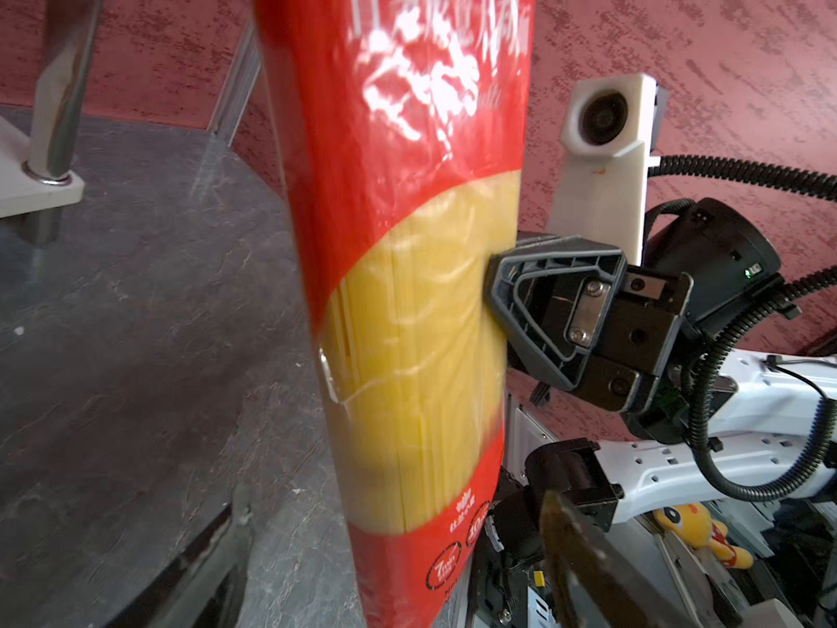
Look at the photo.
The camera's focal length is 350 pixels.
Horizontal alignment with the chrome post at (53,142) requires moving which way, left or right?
Left
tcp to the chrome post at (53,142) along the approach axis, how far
~25.0 cm
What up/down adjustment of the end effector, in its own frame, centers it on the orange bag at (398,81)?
Up by 9.5 cm
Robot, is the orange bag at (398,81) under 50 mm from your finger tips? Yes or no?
No
